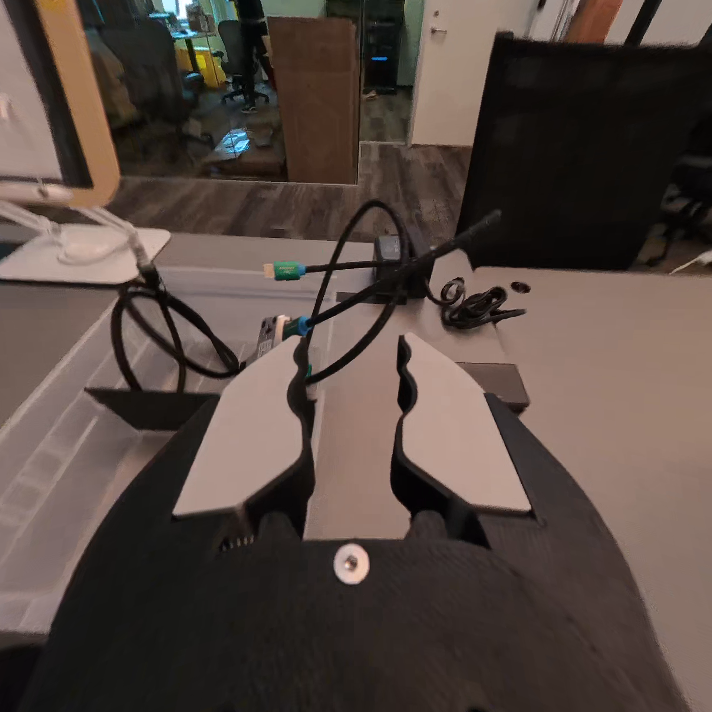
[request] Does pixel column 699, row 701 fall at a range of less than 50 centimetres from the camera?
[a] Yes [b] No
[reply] a
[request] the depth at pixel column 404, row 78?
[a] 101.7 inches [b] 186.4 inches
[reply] b
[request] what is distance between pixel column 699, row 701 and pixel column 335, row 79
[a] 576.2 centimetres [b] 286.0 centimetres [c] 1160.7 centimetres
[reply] b
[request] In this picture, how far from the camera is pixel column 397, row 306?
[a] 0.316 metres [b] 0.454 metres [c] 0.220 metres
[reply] b
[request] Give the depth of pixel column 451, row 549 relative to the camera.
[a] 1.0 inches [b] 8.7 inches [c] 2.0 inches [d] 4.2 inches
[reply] c
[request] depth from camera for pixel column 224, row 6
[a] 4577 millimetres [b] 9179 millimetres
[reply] a
